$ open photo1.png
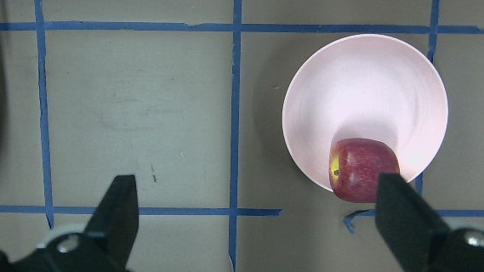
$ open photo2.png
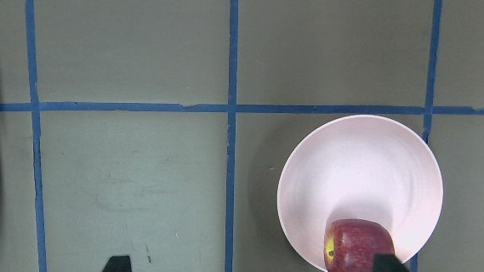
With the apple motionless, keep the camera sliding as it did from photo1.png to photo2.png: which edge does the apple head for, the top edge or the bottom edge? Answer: the bottom edge
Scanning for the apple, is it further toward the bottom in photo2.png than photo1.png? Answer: yes
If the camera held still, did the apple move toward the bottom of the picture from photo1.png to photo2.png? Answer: yes
